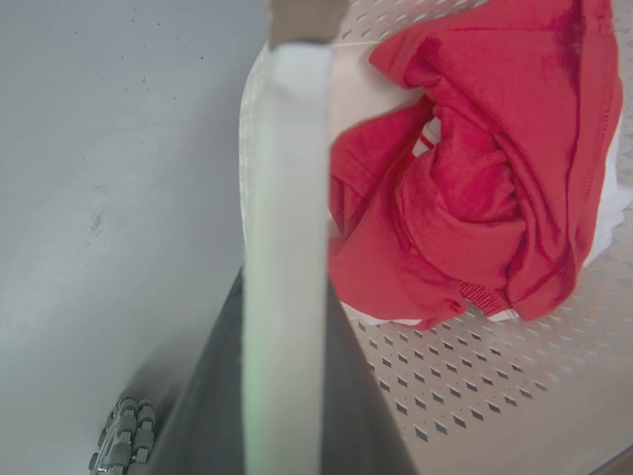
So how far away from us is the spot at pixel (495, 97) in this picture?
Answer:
17.8 cm from the camera.
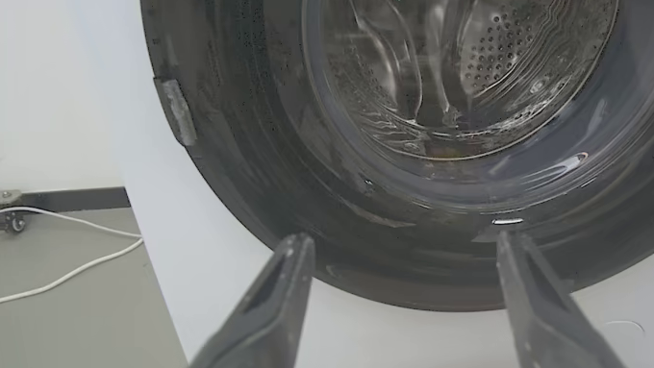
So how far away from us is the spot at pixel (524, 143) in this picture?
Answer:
45.2 cm from the camera.
